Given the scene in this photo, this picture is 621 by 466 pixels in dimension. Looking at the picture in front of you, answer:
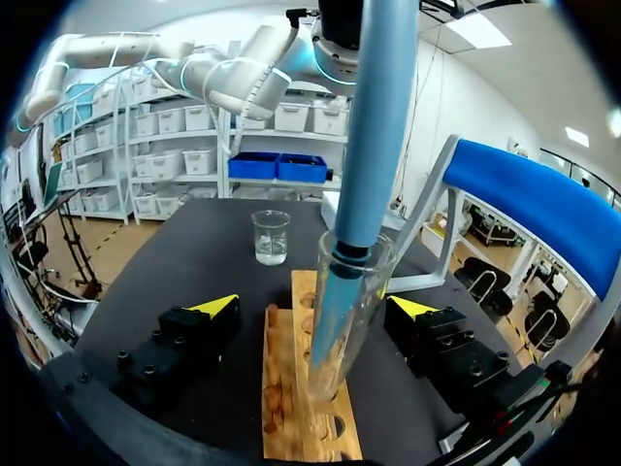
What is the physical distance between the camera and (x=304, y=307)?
0.589 ft

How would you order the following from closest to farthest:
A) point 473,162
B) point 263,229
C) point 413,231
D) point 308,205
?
point 473,162 < point 413,231 < point 263,229 < point 308,205

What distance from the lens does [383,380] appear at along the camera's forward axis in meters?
0.18

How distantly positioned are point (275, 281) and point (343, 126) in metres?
1.56

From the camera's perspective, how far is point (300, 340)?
14.7cm

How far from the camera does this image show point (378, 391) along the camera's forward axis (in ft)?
0.55

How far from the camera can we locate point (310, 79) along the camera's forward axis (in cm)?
25.6

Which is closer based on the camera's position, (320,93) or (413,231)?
(413,231)

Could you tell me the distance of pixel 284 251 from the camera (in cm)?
36.7

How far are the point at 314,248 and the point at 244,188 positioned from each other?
1.82m

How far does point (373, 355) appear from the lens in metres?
0.22

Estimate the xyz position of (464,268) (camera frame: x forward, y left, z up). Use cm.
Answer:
(89.6, -82.8, -22.9)

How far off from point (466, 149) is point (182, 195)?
208.9 cm

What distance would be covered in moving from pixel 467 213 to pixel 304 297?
3225 millimetres

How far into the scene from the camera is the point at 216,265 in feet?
1.10

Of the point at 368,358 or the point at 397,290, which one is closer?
the point at 368,358

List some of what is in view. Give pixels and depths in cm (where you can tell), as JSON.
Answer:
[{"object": "rack", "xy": [279, 388], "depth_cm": 15.7}, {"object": "glass test tube", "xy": [349, 311]}]

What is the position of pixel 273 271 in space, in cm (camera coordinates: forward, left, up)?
(34.6, 7.2, -7.7)
